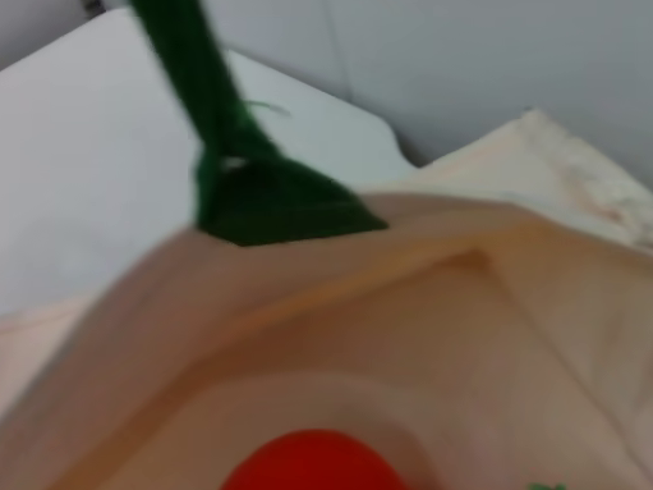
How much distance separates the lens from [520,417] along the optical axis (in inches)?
12.49

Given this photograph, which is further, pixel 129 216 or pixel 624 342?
pixel 129 216

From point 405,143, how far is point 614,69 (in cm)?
18.0

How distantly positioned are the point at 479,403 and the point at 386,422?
4.0 cm

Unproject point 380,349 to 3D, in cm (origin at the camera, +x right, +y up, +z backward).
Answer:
(2.5, -4.8, -35.5)

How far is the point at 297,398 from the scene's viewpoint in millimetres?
349

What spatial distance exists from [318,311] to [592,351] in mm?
129

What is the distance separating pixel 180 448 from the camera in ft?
1.14

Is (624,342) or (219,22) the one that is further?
(219,22)

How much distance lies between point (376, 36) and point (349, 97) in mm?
72

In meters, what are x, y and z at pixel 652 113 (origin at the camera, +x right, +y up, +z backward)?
(0.145, 0.058, -0.340)

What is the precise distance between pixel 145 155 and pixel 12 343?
0.16 meters

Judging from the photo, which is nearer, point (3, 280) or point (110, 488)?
point (110, 488)

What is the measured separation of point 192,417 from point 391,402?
9.3 cm

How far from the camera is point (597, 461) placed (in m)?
0.30

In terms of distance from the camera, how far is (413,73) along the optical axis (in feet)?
1.50

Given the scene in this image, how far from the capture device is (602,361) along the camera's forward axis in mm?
325

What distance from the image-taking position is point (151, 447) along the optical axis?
352mm

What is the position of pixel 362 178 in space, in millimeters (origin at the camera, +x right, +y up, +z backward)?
(21, 40, -461)

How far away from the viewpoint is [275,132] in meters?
0.52

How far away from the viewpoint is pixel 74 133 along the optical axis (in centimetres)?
58.5
